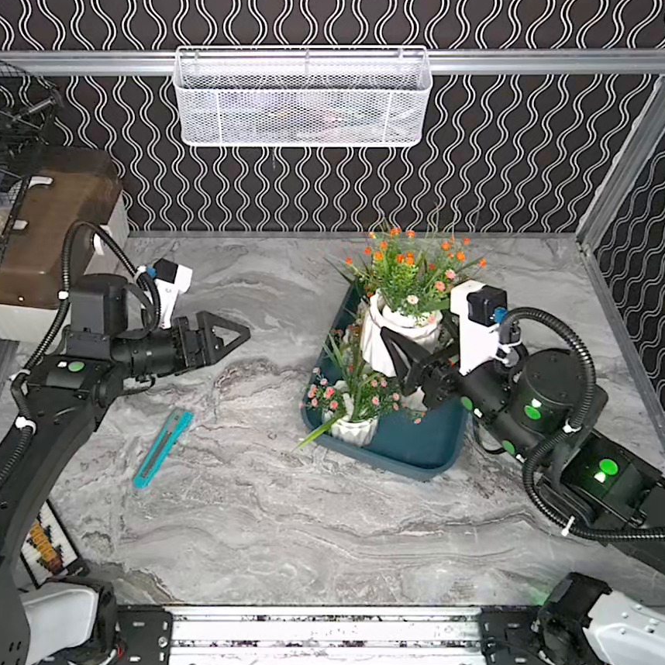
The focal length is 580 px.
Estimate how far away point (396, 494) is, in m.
0.888
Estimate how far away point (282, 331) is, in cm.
107.3
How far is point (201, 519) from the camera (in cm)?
86.1
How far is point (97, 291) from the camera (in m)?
0.622
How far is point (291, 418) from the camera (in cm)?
96.4
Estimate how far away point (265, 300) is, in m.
1.119
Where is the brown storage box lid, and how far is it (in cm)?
(43, 259), 92.6 cm
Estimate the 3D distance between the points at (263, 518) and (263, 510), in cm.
1.2
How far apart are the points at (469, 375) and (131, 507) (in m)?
0.554
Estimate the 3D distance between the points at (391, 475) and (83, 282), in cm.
55.3
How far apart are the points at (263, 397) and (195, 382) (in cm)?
12.2
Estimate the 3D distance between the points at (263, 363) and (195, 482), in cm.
23.7
